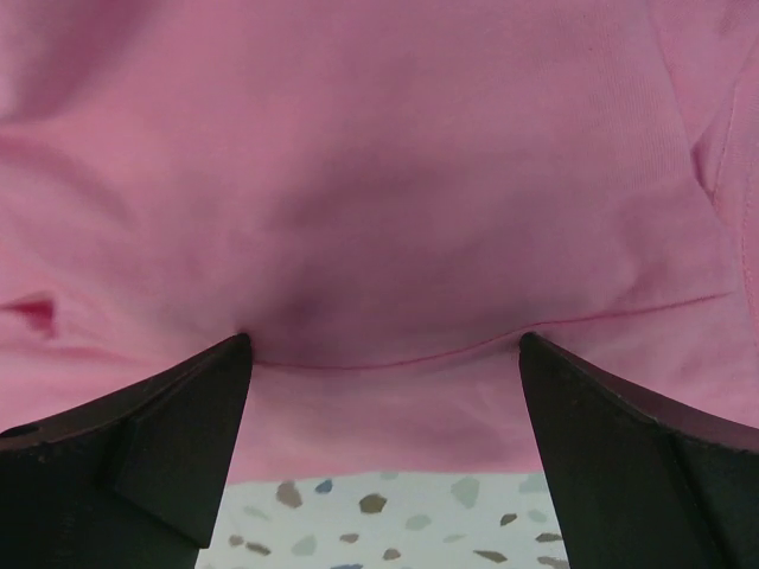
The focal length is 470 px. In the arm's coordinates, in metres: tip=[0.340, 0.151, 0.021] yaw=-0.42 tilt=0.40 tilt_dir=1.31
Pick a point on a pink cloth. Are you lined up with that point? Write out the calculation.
Pink cloth: pixel (375, 186)
Where the gripper would land: (385, 342)
Error right in the image ≈ -0.002 m
Error up in the image ≈ 0.051 m
Image right, in the arm's axes = (cos(yaw), sin(yaw)) = (cos(-0.42), sin(-0.42)) = (0.913, -0.408)
Image up, in the arm's axes = (-sin(yaw), cos(yaw)) = (0.408, 0.913)
Move = error right × image right + error up × image up = -0.002 × (0.913, -0.408) + 0.051 × (0.408, 0.913) = (0.019, 0.047) m
Goal = tip + move = (0.340, 0.151) + (0.019, 0.047) = (0.359, 0.198) m
Distance to move = √(0.019² + 0.047²) = 0.051 m
Lined up (within 0.02 m)? 0.051 ≥ 0.02, so no
